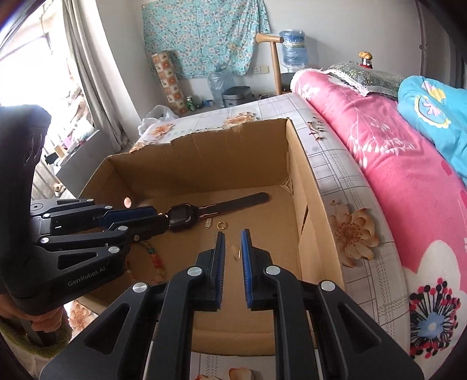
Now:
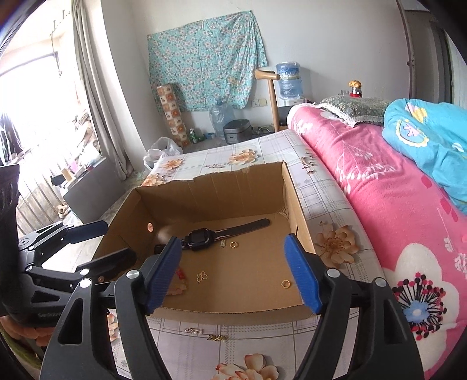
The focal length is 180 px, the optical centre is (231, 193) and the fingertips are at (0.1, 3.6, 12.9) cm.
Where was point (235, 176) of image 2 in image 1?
[224, 137]
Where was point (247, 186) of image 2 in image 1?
[240, 149]
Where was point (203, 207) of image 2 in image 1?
[186, 177]
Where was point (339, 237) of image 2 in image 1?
[356, 223]
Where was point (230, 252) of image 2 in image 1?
[216, 235]
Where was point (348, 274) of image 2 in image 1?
[364, 274]
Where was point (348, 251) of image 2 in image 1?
[366, 244]
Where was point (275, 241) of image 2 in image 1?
[274, 223]
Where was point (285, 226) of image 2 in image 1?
[288, 203]
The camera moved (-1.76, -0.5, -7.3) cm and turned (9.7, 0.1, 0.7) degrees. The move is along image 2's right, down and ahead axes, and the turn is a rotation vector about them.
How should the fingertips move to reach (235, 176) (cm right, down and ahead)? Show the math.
Same point in image 1: (224, 137)
Lens distortion: small
With the camera's turn undone = (224, 137) rotated by (-9.7, -0.1, -0.7) degrees = (223, 169)
Parallax in x = 223 − 235 = -12 px
Pixels from centre = 223 − 231 = -8 px
Depth = (focal length × move right − pixels from centre × move ahead) / parallax = (180 × (-1.76) − (-8) × (-7.3)) / (-12) = (-316.8 − 58.4) / (-12) = -375.2 / (-12) = 31.3 cm
Right of the camera = (x − centre x) × depth / focal length = (235 − 231) × 31.3 / 180 = 0.7 cm
Down from the camera = (y − centre y) × depth / focal length = (176 − 193) × 31.3 / 180 = -3.0 cm
Offset = (right, down, depth) − fingertips = (0.7, -3.0, 31.3) − (0.1, 3.6, 12.9) = (0.6, -6.6, 18.4) cm
Between the fingers? no
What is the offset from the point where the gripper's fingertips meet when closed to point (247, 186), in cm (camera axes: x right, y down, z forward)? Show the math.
Same point in image 1: (240, 149)
Lens distortion: small
With the camera's turn undone = (240, 149) rotated by (-9.7, -0.1, -0.7) degrees = (239, 180)
Parallax in x = 239 − 247 = -8 px, too small to triangulate
Depth by eye ≈ 31.7 cm
Right of the camera = (x − centre x) × depth / focal length = (247 − 231) × 31.7 / 180 = 2.8 cm
Down from the camera = (y − centre y) × depth / focal length = (186 − 193) × 31.7 / 180 = -1.2 cm
Offset = (right, down, depth) − fingertips = (2.8, -1.2, 31.7) − (0.1, 3.6, 12.9) = (2.7, -4.8, 18.8) cm
Between the fingers? no
